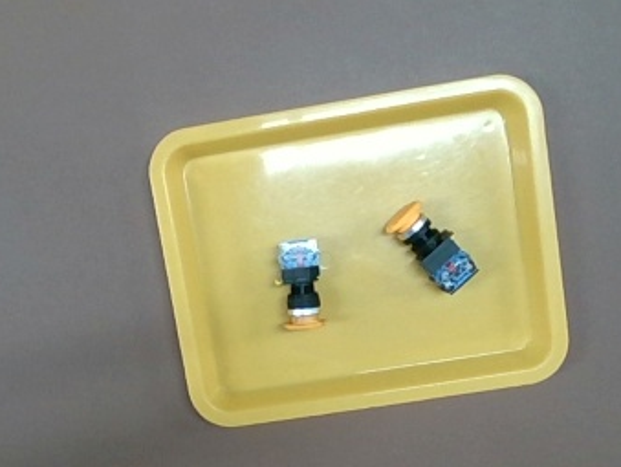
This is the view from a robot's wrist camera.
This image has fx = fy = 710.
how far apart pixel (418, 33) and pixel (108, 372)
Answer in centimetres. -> Around 40.8 cm, point to point.
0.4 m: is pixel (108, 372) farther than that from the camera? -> Yep.
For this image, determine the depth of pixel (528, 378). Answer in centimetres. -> The depth is 61.5 cm.
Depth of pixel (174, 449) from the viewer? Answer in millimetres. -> The depth is 644 mm.
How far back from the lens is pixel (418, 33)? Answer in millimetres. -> It's roughly 627 mm from the lens.
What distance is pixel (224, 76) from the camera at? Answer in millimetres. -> About 628 mm.
